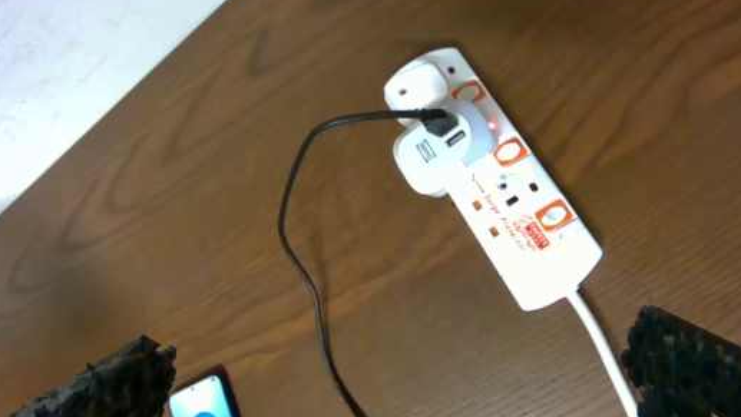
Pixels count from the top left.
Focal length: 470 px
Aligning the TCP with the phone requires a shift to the left.
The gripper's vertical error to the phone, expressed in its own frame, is 29.0 cm down.
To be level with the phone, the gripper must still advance 24.3 cm.
